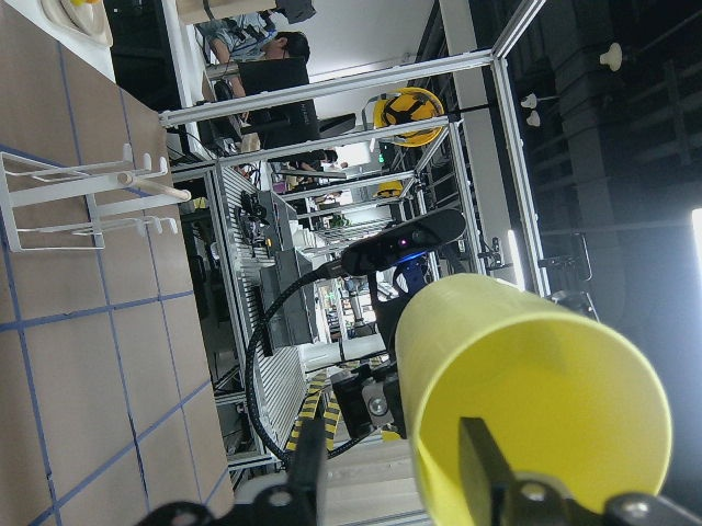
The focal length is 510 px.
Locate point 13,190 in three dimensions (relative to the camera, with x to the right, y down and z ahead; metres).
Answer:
(-0.464, -0.098, 0.686)

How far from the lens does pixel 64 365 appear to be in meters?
0.729

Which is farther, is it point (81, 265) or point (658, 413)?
point (81, 265)

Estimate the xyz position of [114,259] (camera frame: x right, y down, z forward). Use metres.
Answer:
(-0.449, -0.006, 0.944)

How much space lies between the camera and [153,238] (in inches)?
45.01

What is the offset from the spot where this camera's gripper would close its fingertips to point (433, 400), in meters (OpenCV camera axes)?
(0.029, 0.015, 0.108)

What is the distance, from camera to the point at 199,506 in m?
0.115

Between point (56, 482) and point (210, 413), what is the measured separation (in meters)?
0.655

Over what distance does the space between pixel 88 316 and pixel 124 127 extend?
48.0cm

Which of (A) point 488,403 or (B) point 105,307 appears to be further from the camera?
(B) point 105,307

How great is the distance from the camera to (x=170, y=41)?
1.737 meters

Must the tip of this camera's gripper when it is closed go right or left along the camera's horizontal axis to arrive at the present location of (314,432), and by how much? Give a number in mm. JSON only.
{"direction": "left", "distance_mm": 25}

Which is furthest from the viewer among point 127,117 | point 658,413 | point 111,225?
point 127,117

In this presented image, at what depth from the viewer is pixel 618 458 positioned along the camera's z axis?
0.712ft

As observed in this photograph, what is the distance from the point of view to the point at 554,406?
0.819 ft

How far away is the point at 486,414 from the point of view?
0.266m

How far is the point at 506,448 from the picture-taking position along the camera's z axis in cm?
25.6

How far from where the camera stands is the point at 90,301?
83.2 centimetres

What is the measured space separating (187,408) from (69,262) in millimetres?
505

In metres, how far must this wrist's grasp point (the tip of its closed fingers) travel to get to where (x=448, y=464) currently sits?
0.089

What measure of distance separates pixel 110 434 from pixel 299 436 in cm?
79.5

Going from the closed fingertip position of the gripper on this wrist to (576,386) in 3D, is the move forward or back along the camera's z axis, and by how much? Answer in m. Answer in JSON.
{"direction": "forward", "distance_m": 0.078}

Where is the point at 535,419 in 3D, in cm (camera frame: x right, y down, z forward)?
(9.0, 7.9, 25.5)

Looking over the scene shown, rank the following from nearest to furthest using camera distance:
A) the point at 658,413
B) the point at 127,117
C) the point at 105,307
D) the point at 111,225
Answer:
the point at 658,413 → the point at 105,307 → the point at 111,225 → the point at 127,117

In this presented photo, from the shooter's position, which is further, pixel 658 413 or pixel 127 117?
pixel 127 117

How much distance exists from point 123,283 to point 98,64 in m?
0.527

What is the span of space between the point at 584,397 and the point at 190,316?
1195mm
